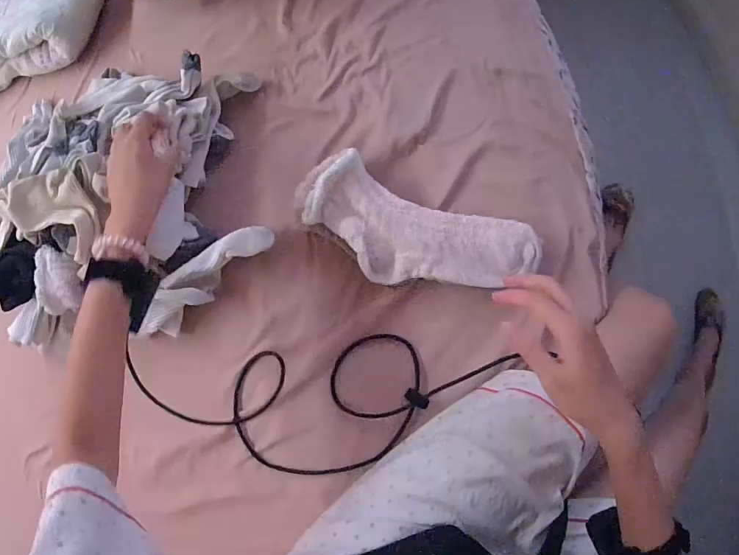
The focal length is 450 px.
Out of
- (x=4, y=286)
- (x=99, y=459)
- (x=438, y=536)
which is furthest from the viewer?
(x=4, y=286)

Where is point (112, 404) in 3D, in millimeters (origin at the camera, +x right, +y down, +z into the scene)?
(-222, 112, 339)

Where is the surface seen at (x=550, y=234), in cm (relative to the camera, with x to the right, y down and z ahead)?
(22.1, -5.2, 51.6)

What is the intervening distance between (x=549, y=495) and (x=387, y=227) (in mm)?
333

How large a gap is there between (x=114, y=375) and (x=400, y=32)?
1.859 feet

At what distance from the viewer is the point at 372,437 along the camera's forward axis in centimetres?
49.5

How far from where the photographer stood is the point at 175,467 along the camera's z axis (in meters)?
0.499

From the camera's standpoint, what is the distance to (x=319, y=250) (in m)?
0.532

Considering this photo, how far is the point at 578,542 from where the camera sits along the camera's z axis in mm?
387

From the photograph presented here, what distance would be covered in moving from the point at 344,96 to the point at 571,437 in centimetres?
48.3

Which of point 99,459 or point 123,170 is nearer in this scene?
point 99,459

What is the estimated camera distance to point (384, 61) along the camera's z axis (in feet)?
1.876

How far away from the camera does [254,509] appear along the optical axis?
1.623 feet

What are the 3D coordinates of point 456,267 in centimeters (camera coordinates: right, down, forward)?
(9.8, -1.1, 50.0)

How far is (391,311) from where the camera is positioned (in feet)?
1.687

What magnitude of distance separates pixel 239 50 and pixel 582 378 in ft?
2.001

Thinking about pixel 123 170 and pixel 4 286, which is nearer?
pixel 123 170

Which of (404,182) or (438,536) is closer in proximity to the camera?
(438,536)

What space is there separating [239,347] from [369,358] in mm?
153

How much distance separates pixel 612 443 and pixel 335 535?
0.874 feet

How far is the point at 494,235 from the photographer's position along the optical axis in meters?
0.493

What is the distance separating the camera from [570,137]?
1.788 ft

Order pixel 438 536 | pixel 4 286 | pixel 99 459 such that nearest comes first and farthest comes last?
pixel 99 459
pixel 438 536
pixel 4 286
